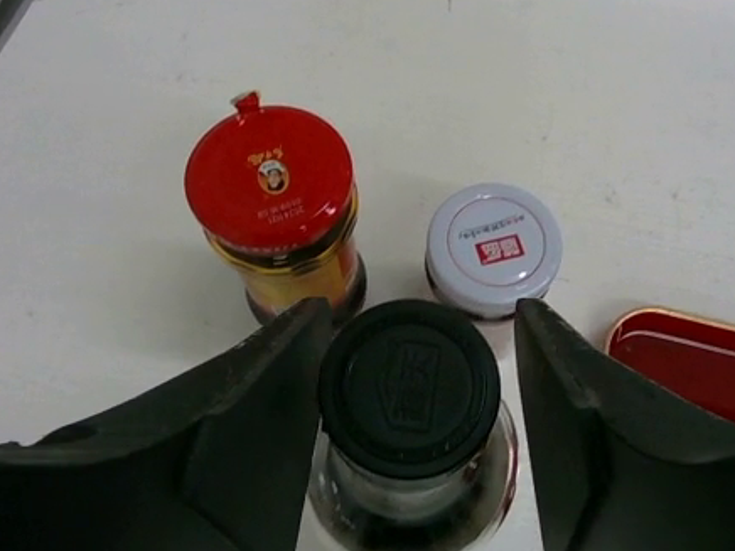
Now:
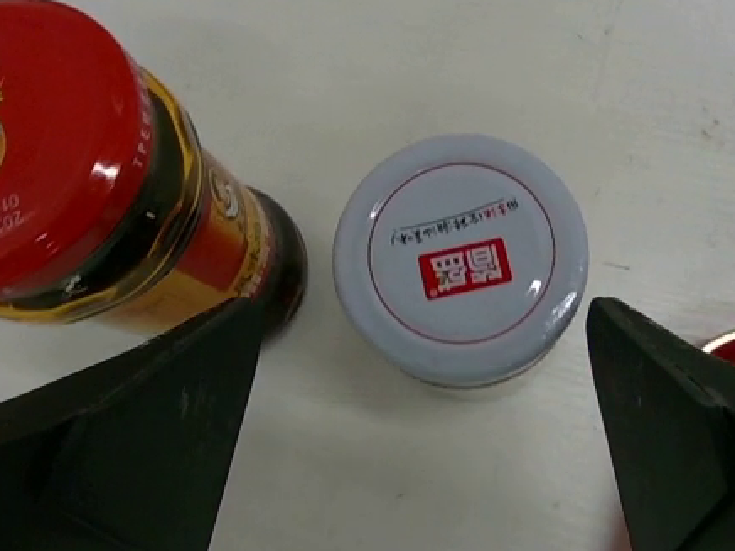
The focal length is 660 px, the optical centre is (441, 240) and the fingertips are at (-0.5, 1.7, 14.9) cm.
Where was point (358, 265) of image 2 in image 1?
[442, 246]
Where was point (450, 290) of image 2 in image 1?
[493, 260]
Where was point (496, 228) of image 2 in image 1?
[514, 229]
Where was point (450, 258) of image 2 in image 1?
[492, 244]
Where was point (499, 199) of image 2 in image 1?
[514, 215]
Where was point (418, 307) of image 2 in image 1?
[476, 268]
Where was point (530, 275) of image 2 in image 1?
[533, 254]
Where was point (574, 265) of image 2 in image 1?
[555, 251]
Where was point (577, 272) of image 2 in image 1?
[557, 255]
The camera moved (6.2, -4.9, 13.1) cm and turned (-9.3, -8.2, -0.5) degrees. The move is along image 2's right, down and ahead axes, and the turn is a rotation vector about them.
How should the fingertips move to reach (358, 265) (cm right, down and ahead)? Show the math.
Same point in image 1: (442, 246)
Lens distortion: small
Without the rotation = (442, 246) rotated by (9.3, 8.2, 0.5) degrees = (538, 138)
Parallax in x = 538 - 358 = 180 px
Pixels from centre = 538 - 441 = 97 px
Depth = (focal length * move right - pixels from centre * move ahead) / parallax = (660 * 6.2 - 97 * 13.1) / 180 = (4092 - 1270.7) / 180 = 2821.3 / 180 = 15.7 cm
Right of the camera = (x - centre x) * depth / focal length = (358 - 441) * 15.7 / 660 = -2.0 cm
Down from the camera = (y - centre y) * depth / focal length = (265 - 240) * 15.7 / 660 = 0.6 cm
Offset = (right, down, depth) - fingertips = (-2.0, 0.6, 15.7) - (-0.5, 1.7, 14.9) = (-1.5, -1.1, 0.8) cm
Would closing now pinch that exact spot? maybe
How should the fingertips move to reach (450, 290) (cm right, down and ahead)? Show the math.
Same point in image 1: (493, 260)
Lens distortion: small
Without the rotation = (493, 260) rotated by (9.3, 8.2, 0.5) degrees = (591, 152)
Parallax in x = 591 - 450 = 141 px
Pixels from centre = 591 - 441 = 150 px
Depth = (focal length * move right - pixels from centre * move ahead) / parallax = (660 * 6.2 - 150 * 13.1) / 141 = (4092 - 1965) / 141 = 2127 / 141 = 15.1 cm
Right of the camera = (x - centre x) * depth / focal length = (450 - 441) * 15.1 / 660 = 0.2 cm
Down from the camera = (y - centre y) * depth / focal length = (290 - 240) * 15.1 / 660 = 1.1 cm
Offset = (right, down, depth) - fingertips = (0.2, 1.1, 15.1) - (-0.5, 1.7, 14.9) = (0.7, -0.6, 0.2) cm
Would closing now pinch that exact spot? yes
